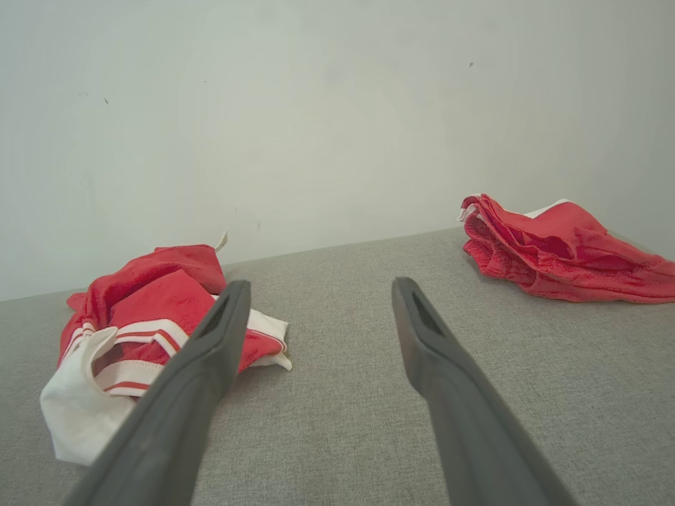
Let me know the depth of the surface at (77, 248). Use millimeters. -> 654 mm
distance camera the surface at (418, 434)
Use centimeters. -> 20.6 cm
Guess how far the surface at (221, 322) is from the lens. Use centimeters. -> 8.9 cm
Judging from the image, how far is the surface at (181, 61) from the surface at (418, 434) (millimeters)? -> 602 mm
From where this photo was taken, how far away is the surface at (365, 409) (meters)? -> 0.226 m
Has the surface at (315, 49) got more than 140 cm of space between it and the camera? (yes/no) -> no
